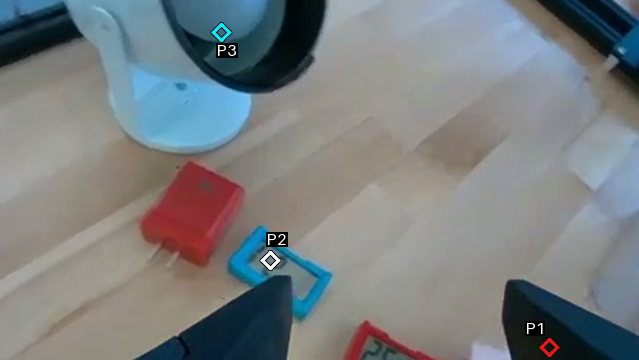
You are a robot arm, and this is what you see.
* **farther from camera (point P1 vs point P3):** Point P3
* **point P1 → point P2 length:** 26.3cm
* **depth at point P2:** 33.2cm
